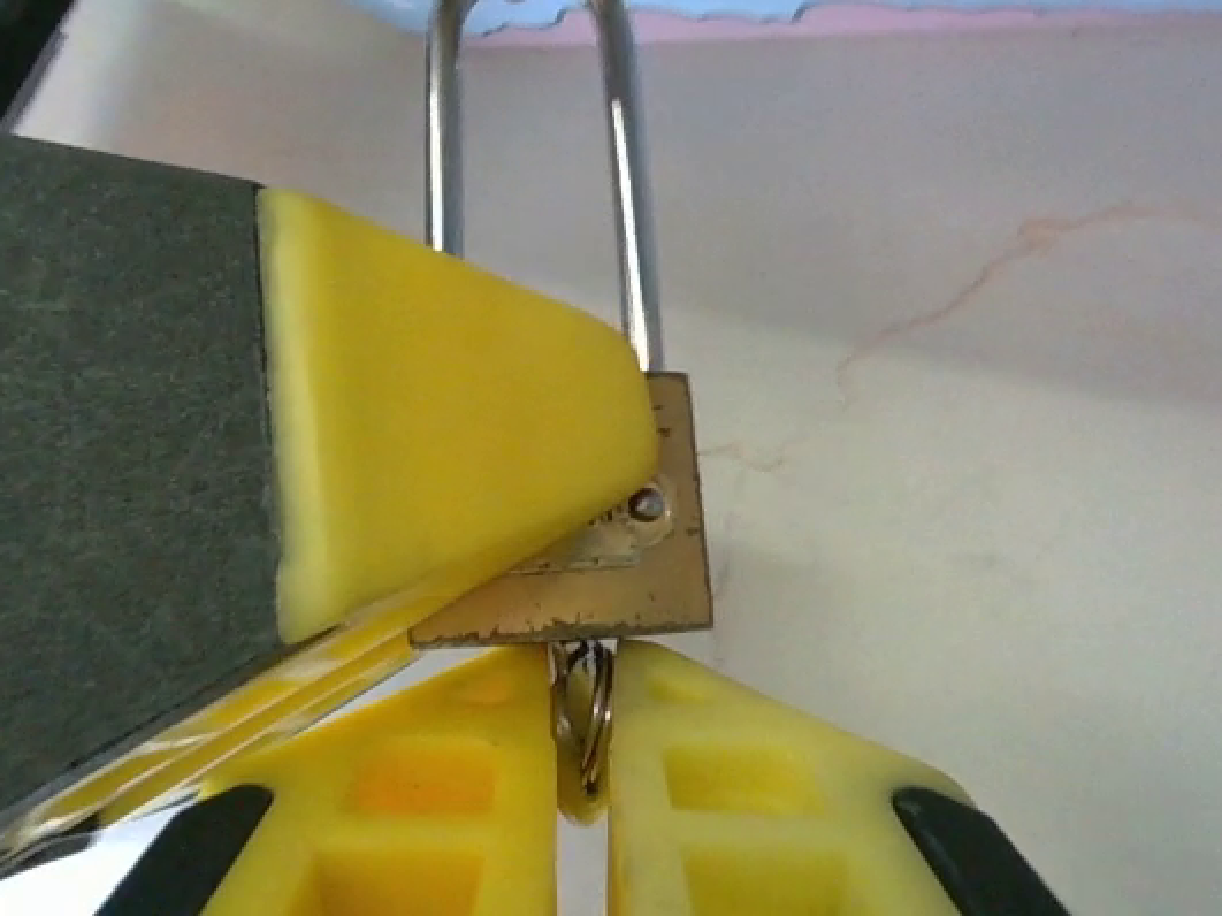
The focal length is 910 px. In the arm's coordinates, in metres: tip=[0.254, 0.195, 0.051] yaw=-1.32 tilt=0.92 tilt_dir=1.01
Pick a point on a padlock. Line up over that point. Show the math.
Padlock: at (629, 576)
Going straight down, the gripper lands at: (583, 687)
Gap right in the picture ≈ 0.011 m
Gap up in the picture ≈ 0.013 m
Picture right, in the arm's axes = (cos(yaw), sin(yaw)) = (cos(-1.32), sin(-1.32)) = (0.248, -0.969)
Picture up, in the arm's axes = (-sin(yaw), cos(yaw)) = (0.969, 0.248)
Move = gap right × picture right + gap up × picture up = 0.011 × (0.248, -0.969) + 0.013 × (0.969, 0.248) = (0.015, -0.007) m
Goal = tip + move = (0.254, 0.195) + (0.015, -0.007) = (0.269, 0.188) m
Length of the move = √(0.015² + (-0.007)²) = 0.017 m
Lined up to begin with (within 0.02 m)? 0.017 < 0.02, so yes
